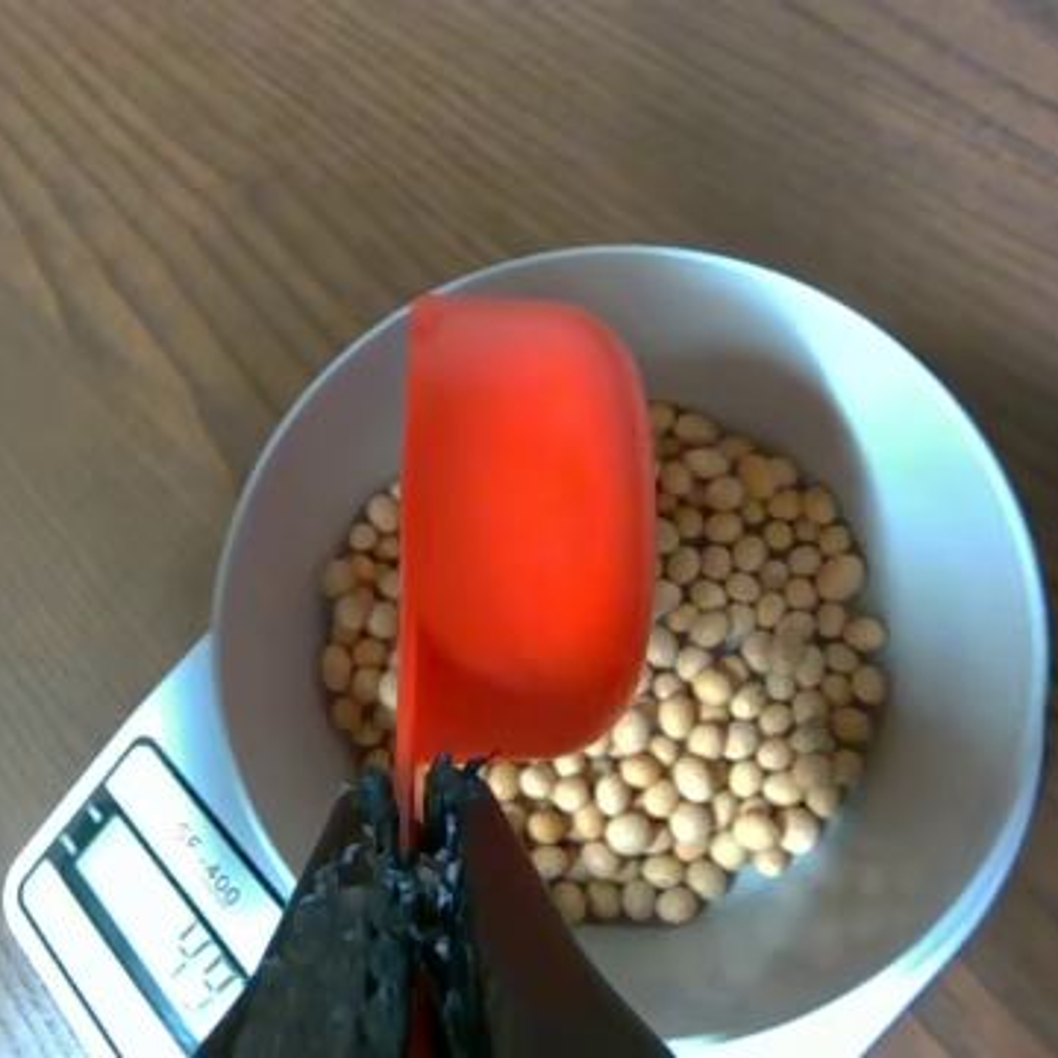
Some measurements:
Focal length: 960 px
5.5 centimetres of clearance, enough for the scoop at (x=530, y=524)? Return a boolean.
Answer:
true
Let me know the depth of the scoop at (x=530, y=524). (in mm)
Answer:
Roughly 106 millimetres.
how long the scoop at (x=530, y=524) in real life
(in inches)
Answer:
around 2.2 inches
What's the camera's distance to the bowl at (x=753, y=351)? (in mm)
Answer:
Estimated at 156 millimetres.
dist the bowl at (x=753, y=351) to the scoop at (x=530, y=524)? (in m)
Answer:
My estimate is 0.072 metres.
